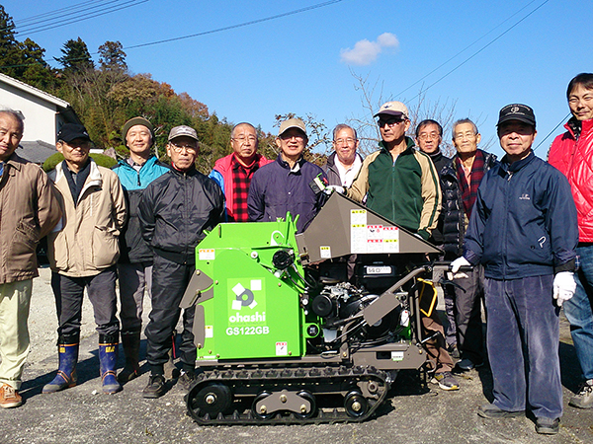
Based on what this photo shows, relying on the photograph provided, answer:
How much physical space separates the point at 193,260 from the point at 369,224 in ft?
5.80

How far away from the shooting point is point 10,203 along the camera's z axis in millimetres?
4455

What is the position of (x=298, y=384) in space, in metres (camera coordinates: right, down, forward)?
(0.02, 1.31, 3.94)

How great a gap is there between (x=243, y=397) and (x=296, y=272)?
4.10 feet

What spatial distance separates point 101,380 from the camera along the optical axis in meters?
5.15

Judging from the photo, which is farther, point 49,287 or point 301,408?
point 49,287

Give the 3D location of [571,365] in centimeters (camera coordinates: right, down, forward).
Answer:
(299, 156, 533)

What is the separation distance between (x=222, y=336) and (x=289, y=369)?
23.6 inches

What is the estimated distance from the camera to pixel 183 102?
55.9 metres

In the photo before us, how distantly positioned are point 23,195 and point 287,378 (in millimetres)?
2934

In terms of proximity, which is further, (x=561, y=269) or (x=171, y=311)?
(x=171, y=311)

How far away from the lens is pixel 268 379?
3.87 meters

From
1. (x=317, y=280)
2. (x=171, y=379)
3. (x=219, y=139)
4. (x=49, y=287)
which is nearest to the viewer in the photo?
(x=317, y=280)

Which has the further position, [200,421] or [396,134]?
[396,134]

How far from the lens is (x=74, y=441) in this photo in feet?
12.4

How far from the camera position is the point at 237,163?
19.4 ft

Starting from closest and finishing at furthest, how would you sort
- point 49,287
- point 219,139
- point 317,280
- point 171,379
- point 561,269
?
point 561,269 < point 317,280 < point 171,379 < point 49,287 < point 219,139

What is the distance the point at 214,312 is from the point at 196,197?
127 centimetres

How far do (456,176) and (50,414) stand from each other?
4519 millimetres

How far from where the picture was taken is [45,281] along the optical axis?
37.5 feet

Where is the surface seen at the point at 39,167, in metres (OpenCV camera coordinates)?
(-2.46, -0.52, 4.67)

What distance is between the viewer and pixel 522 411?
13.2ft

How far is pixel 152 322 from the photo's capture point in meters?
4.71
